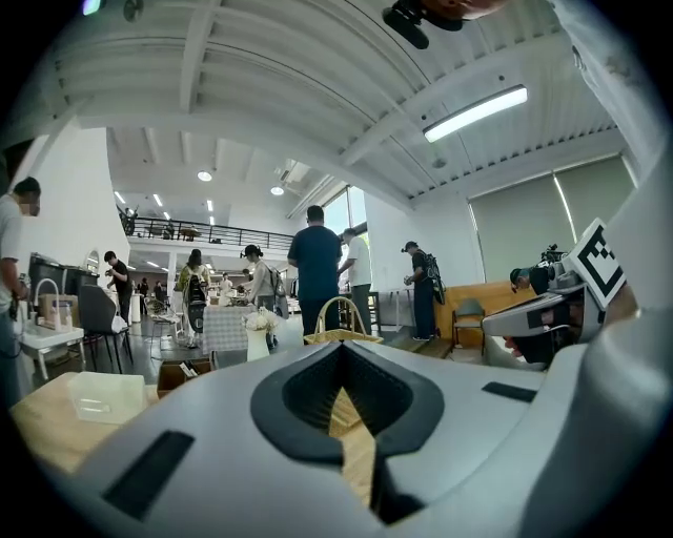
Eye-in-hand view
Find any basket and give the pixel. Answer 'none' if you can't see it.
(340, 334)
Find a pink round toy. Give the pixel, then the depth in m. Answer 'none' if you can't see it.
none
